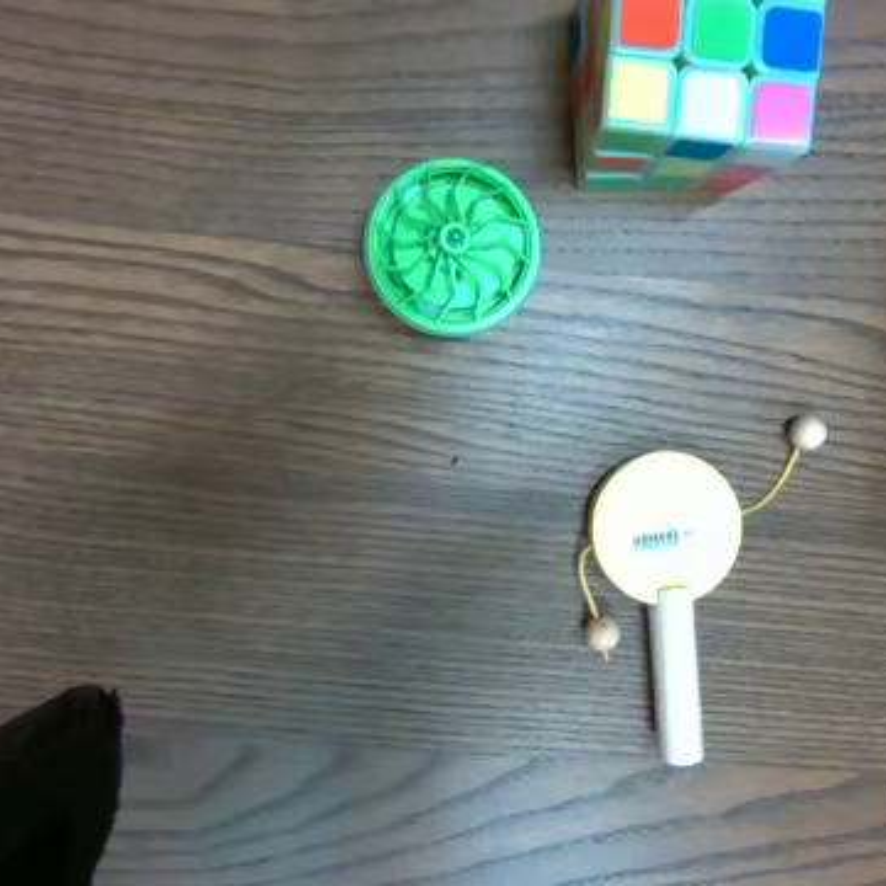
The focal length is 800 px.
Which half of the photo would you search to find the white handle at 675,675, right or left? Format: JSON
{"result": "right"}
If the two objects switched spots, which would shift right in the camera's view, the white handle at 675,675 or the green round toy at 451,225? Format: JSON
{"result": "the green round toy"}
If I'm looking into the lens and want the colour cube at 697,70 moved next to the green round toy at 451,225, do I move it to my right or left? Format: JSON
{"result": "right"}
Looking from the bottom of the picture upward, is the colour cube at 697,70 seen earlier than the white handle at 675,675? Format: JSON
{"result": "no"}
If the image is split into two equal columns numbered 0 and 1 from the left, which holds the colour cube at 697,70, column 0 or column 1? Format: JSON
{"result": "column 1"}
